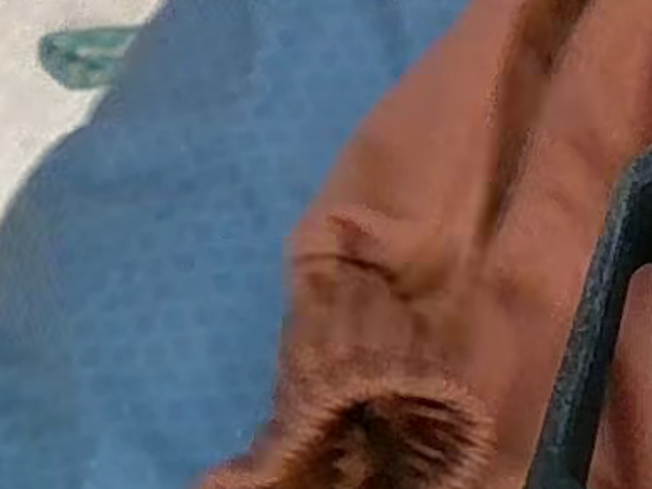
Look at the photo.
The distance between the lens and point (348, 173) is 254 mm.
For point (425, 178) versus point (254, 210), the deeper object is point (254, 210).
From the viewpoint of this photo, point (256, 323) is 271 mm away.
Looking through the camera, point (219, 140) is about 298 mm away.
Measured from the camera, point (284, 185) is 283 mm away.
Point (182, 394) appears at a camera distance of 271 mm.
